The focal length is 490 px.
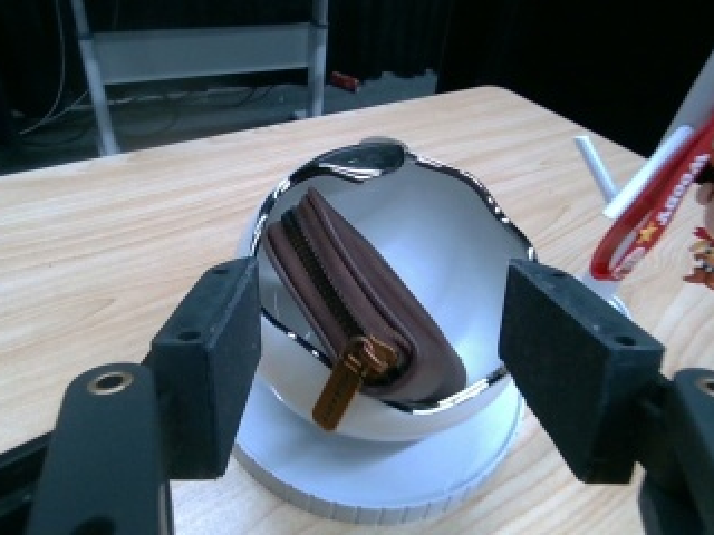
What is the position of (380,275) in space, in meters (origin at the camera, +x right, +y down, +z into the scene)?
(0.007, 0.003, 0.160)

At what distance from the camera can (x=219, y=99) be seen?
6.427 feet

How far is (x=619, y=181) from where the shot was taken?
1.566 feet

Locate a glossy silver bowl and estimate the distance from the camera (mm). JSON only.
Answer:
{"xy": [471, 239], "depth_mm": 245}

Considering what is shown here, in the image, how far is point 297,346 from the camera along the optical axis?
0.164m

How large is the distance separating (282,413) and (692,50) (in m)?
1.255

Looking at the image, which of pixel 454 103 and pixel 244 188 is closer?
pixel 244 188

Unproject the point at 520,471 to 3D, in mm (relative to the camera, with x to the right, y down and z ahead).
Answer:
(79, 99, 237)

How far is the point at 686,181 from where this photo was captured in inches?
8.40

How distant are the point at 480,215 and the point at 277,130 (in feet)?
0.976

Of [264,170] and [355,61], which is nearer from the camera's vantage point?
[264,170]

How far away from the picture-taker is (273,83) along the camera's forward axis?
2011mm

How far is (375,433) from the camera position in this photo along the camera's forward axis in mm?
186

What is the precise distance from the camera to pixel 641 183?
0.717 ft

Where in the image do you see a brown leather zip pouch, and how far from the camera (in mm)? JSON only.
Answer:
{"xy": [358, 304], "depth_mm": 147}

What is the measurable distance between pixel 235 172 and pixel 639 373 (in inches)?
15.04

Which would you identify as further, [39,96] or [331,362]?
[39,96]

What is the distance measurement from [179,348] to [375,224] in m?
0.200

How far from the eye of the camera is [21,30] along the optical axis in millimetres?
1438
